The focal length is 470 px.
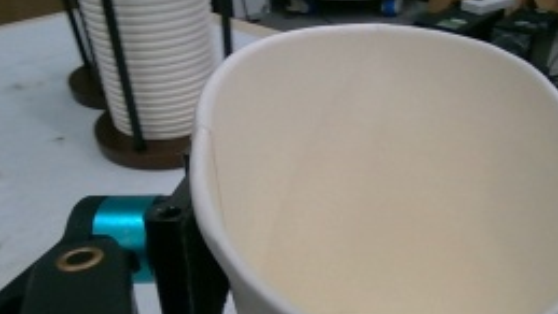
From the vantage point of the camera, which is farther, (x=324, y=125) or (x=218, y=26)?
(x=218, y=26)

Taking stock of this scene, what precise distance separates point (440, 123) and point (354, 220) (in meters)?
0.034

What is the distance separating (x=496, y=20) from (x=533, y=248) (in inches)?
68.96

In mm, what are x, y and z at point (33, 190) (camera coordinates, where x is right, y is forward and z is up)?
(-147, 301, -21)

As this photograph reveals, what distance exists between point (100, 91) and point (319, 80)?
334mm

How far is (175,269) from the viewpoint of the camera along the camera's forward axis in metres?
0.077

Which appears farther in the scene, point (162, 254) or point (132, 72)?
point (132, 72)

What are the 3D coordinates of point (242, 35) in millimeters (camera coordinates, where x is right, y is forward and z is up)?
(-39, 548, 136)

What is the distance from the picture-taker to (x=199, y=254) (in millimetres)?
78

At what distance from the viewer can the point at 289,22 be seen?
109.50 inches

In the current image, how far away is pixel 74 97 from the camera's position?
0.409 m

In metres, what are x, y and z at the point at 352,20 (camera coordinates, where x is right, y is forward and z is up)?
(0.435, 2.770, 0.797)

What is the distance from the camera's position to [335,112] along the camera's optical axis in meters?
0.105

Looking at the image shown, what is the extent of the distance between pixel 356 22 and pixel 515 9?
3.845 feet

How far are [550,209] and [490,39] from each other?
1.681 meters

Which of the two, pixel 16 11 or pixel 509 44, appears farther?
pixel 16 11

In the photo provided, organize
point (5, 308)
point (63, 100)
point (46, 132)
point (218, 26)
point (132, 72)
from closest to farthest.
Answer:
point (5, 308), point (132, 72), point (46, 132), point (63, 100), point (218, 26)

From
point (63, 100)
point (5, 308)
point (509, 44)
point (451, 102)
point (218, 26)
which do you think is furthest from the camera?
point (509, 44)

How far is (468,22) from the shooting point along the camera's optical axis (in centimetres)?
150.5

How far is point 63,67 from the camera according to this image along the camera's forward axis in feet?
1.554

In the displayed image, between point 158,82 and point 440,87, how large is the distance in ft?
0.763

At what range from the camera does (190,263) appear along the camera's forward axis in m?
0.077

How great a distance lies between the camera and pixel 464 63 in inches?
3.71
